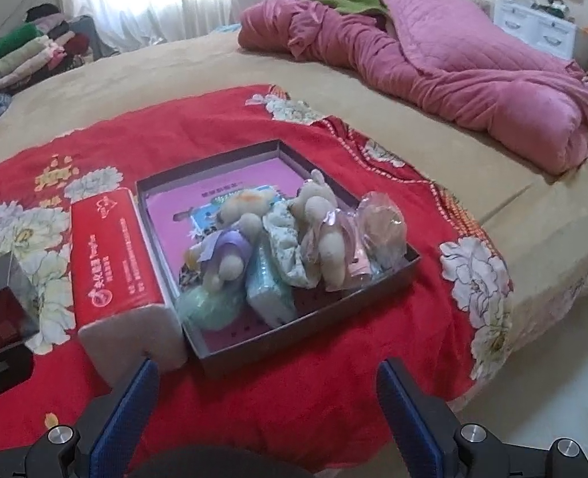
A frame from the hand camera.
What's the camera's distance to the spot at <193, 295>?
Looking through the camera, the spot at <193, 295> is about 0.284 metres away.
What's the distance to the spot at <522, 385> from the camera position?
The camera sees the spot at <522, 385> at a depth of 0.704 metres.
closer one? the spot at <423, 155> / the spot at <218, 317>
Looking at the spot at <423, 155> and the spot at <218, 317>, the camera sits closer to the spot at <218, 317>.
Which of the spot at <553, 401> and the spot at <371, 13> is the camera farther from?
Of the spot at <553, 401> and the spot at <371, 13>, the more distant from the viewpoint is the spot at <371, 13>.
